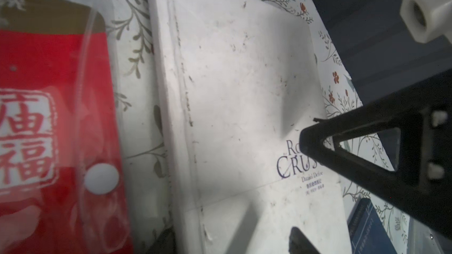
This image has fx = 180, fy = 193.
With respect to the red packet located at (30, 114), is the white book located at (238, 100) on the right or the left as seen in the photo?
right
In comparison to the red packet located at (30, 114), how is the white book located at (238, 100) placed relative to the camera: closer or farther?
farther
